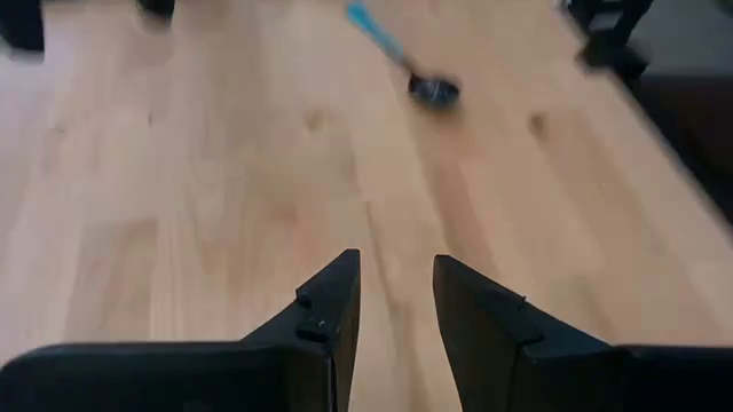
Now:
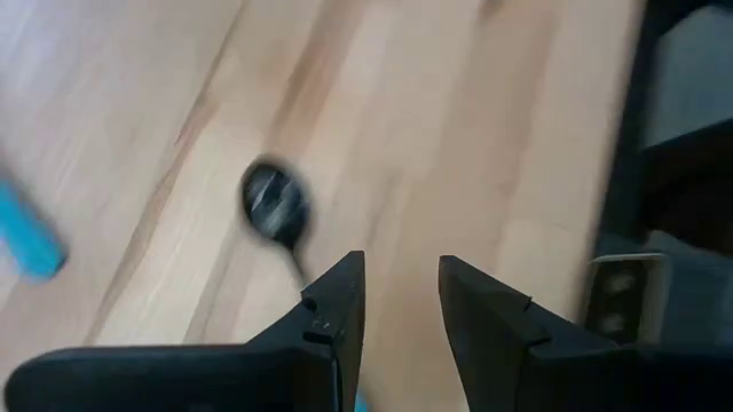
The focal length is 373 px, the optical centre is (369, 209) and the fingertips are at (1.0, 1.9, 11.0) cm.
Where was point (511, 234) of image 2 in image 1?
[696, 277]
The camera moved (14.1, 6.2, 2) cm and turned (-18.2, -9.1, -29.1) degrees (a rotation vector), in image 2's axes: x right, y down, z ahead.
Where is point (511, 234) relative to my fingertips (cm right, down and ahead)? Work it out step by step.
In image 1: (696, 277)
Lens distortion: small
With the camera's turn undone = (696, 277) rotated by (18.2, 9.1, 29.1) degrees = (727, 340)
Shift in x = 727 - 511 = 216 px
Pixels from centre = 727 - 369 = 358 px
Depth = (focal length · move right - pixels from centre · move ahead) / shift = (373 · 14.1 - 358 · 2) / 216 = (5259.3 - 716) / 216 = 4543.3 / 216 = 21.0 cm
Right of the camera = (x - centre x) · depth / focal length = (511 - 369) · 21.0 / 373 = 8.0 cm
Down from the camera = (y - centre y) · depth / focal length = (234 - 209) · 21.0 / 373 = 1.4 cm
Offset = (right, down, depth) - fingertips = (8.0, 1.4, 21.0) - (1.0, 1.9, 11.0) = (7.0, -0.5, 10.0) cm
Is that point where the fingertips would close? no
